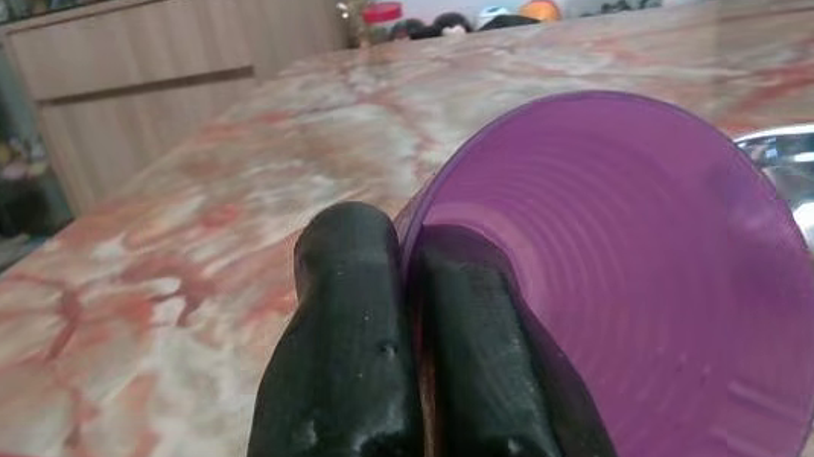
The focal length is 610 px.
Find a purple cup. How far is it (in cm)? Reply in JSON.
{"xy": [661, 259], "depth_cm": 12.8}
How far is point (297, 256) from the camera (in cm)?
9.2
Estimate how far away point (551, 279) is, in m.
0.15
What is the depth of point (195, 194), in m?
0.58
